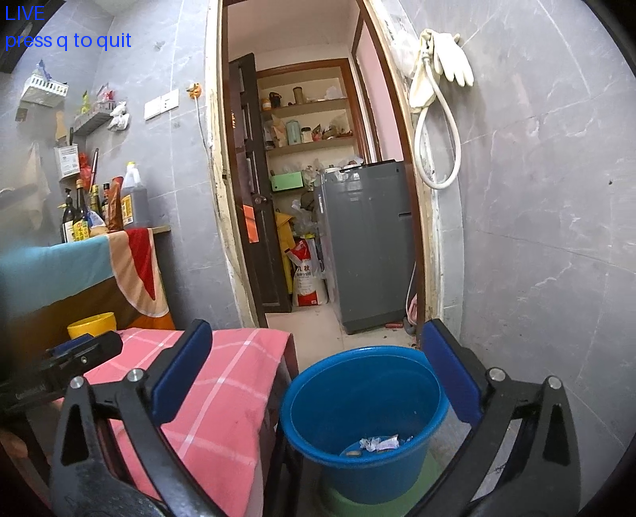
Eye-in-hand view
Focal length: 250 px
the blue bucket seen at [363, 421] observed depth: 0.461 m.
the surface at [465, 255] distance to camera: 0.778 m.
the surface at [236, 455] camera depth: 0.174 m.
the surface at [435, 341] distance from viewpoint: 0.092 m.
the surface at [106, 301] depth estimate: 0.469 m.
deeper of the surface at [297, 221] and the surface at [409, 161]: The surface at [297, 221].
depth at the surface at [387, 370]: 0.430 m.
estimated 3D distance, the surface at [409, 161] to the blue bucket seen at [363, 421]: 0.865 m.
